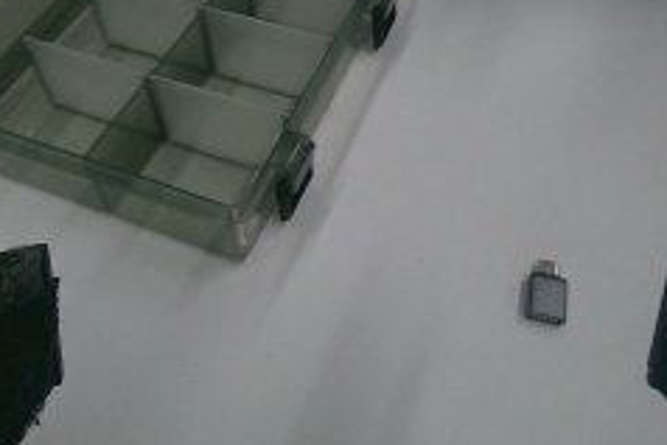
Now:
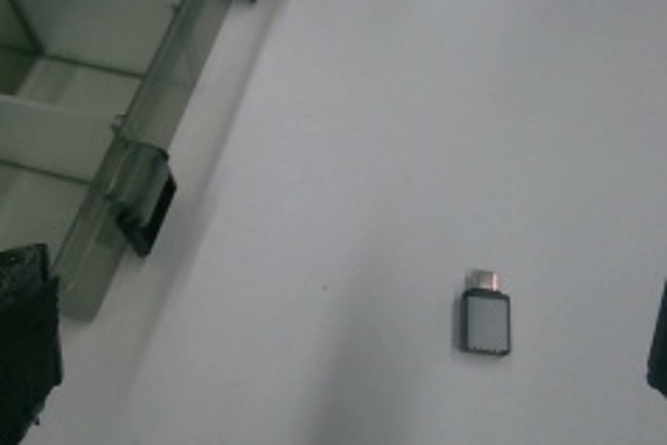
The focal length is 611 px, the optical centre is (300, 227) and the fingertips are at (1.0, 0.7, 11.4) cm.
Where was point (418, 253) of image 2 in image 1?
[496, 242]
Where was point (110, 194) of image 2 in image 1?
[275, 163]
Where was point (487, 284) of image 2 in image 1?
[549, 270]
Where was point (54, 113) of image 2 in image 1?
[239, 105]
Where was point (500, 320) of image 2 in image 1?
[558, 297]
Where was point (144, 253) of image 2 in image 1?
[285, 218]
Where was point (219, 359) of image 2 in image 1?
[337, 302]
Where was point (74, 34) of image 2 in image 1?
[242, 60]
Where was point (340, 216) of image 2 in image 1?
[436, 210]
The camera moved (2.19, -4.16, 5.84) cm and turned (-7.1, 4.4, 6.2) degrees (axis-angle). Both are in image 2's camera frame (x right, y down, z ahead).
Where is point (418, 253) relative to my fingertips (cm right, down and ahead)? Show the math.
Match in image 1: (496, 242)
Lens distortion: small
Corrected for the turn = (496, 242) rotated by (7.1, -4.4, -6.2) degrees = (443, 148)
Parallax in y = 148 - 253 = -105 px
Pixels from centre = 148 - 227 = -79 px
Depth = (focal length * move down - pixels from centre * move ahead) / parallax = (611 * (-4.16) - (-79) * 5.84) / (-105) = (-2541.76 - (-461.36)) / (-105) = -2080.4 / (-105) = 19.8 cm
Right of the camera = (x - centre x) * depth / focal length = (418 - 300) * 19.8 / 611 = 3.8 cm
Down from the camera = (y - centre y) * depth / focal length = (253 - 227) * 19.8 / 611 = 0.8 cm
Offset = (right, down, depth) - fingertips = (3.8, 0.8, 19.8) - (1.0, 0.7, 11.4) = (2.8, 0.1, 8.4) cm
Between the fingers? no
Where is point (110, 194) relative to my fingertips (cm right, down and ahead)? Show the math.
Match in image 1: (275, 163)
Lens distortion: small
Corrected for the turn = (275, 163) rotated by (7.1, -4.4, -6.2) degrees = (216, 90)
Parallax in x = 216 - 110 = 106 px
Pixels from centre = 216 - 300 = -84 px
Depth = (focal length * move right - pixels from centre * move ahead) / parallax = (611 * 2.19 - (-84) * 5.84) / 106 = (1338.09 - (-490.56)) / 106 = 1828.65 / 106 = 17.3 cm
Right of the camera = (x - centre x) * depth / focal length = (110 - 300) * 17.3 / 611 = -5.4 cm
Down from the camera = (y - centre y) * depth / focal length = (194 - 227) * 17.3 / 611 = -0.9 cm
Offset = (right, down, depth) - fingertips = (-5.4, -0.9, 17.3) - (1.0, 0.7, 11.4) = (-6.4, -1.6, 5.9) cm
Between the fingers? no
